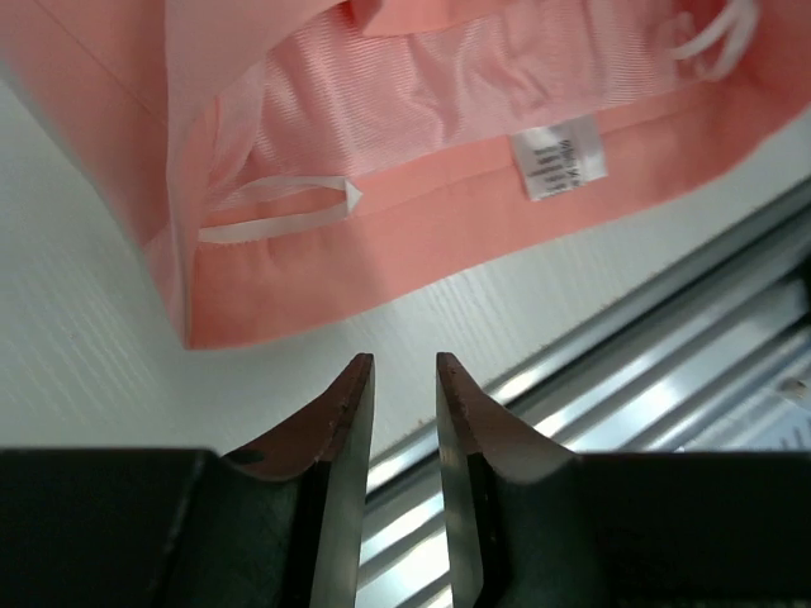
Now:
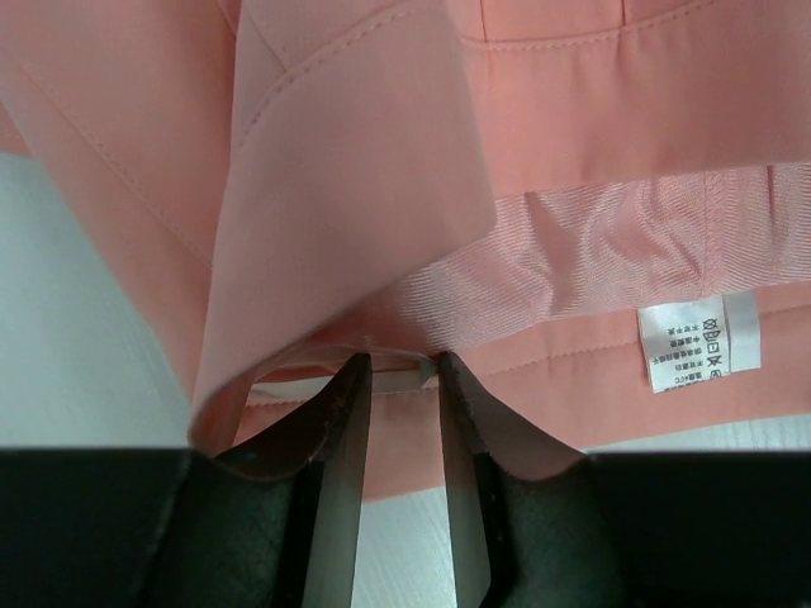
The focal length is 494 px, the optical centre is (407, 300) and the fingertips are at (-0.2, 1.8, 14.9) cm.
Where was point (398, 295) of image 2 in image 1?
[316, 129]
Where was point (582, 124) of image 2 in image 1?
out of view
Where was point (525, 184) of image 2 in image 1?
[405, 26]
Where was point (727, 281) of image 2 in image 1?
[572, 107]
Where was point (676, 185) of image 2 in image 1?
[520, 25]
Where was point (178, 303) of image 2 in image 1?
[118, 144]
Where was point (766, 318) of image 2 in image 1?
[604, 137]
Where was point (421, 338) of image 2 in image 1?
[341, 168]
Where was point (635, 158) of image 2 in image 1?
[487, 1]
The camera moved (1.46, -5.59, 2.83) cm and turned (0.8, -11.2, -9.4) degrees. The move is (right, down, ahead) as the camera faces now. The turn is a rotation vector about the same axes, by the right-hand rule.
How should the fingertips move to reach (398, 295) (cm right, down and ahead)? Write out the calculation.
Match in image 1: (316, 129)
Lens distortion: small
Without the rotation = (316, 129) rotated by (-0.8, 11.2, 9.4) degrees = (441, 134)
Shift in y = 134 - 295 = -161 px
Pixels from centre = 134 - 300 = -166 px
Depth = (focal length * move down - pixels from centre * move ahead) / shift = (494 * (-5.59) - (-166) * 2.83) / (-161) = (-2761.46 - (-469.78)) / (-161) = -2291.68 / (-161) = 14.2 cm
Right of the camera = (x - centre x) * depth / focal length = (398 - 407) * 14.2 / 494 = -0.3 cm
Down from the camera = (y - centre y) * depth / focal length = (295 - 300) * 14.2 / 494 = -0.1 cm
From the fingertips = (right, down, depth) - fingertips = (-0.3, -0.1, 14.2) - (-0.2, 1.8, 14.9) = (-0.1, -1.9, -0.7) cm
Between the fingers? maybe
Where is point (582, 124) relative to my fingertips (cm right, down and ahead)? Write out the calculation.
Match in image 1: out of view, so can't triangulate
Depth: about 13.1 cm
Right of the camera = (x - centre x) * depth / focal length = (582 - 407) * 13.1 / 494 = 4.6 cm
Down from the camera = (y - centre y) * depth / focal length = (124 - 300) * 13.1 / 494 = -4.7 cm
From the fingertips = (right, down, depth) - fingertips = (4.6, -4.7, 13.1) - (-0.2, 1.8, 14.9) = (4.8, -6.5, -1.8) cm
Between the fingers? no
